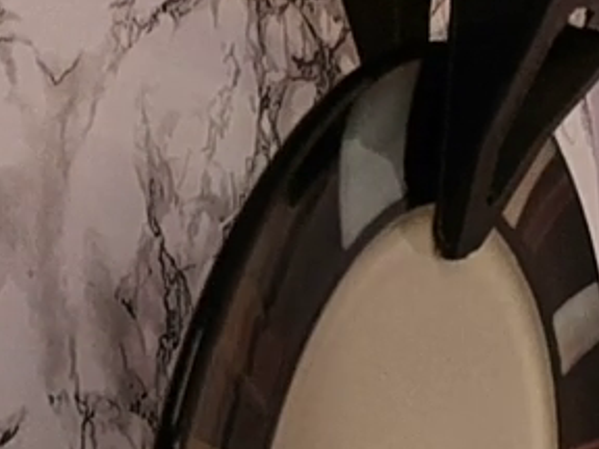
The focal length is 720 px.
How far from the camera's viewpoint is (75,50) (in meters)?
0.249

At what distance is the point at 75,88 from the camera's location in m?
0.248

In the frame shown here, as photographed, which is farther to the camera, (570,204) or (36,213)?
(36,213)

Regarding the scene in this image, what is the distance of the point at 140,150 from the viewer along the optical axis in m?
0.263

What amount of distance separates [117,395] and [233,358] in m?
0.165

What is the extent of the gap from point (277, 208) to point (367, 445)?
65mm

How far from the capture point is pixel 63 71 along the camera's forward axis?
0.804 ft

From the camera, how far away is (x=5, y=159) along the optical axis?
0.225 m

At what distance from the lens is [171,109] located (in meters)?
0.276

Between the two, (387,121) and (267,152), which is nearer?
(387,121)

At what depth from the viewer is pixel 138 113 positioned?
0.867 feet

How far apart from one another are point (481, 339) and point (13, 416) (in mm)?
146

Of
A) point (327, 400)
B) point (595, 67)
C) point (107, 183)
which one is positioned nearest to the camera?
point (327, 400)

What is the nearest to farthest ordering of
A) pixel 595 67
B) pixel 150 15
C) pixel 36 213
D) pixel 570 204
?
pixel 595 67 < pixel 570 204 < pixel 36 213 < pixel 150 15

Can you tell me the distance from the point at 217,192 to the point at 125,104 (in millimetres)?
51

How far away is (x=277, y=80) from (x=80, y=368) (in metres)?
0.155

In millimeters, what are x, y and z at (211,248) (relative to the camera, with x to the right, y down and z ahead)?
(-34, 9, 277)

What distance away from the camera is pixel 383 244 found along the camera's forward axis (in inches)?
5.48

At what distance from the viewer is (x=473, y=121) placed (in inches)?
5.26

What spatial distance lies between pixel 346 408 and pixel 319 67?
0.763 feet

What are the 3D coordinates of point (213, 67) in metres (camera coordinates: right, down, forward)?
(-0.036, -0.065, 0.293)

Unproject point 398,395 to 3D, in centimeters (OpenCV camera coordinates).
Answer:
(2.1, 3.7, 14.9)

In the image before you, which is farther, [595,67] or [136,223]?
[136,223]
